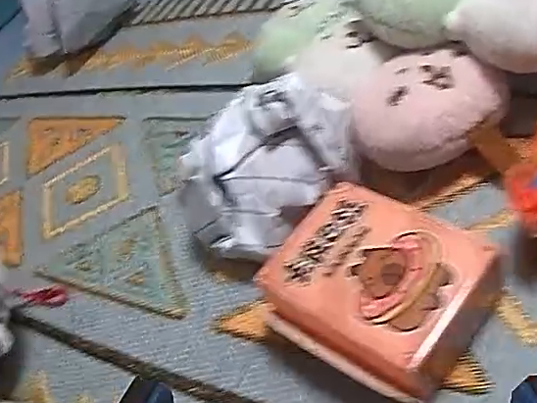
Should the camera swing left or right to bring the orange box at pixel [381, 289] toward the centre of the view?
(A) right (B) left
(A) right
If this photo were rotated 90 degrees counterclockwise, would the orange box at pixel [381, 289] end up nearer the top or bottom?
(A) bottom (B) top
(B) top
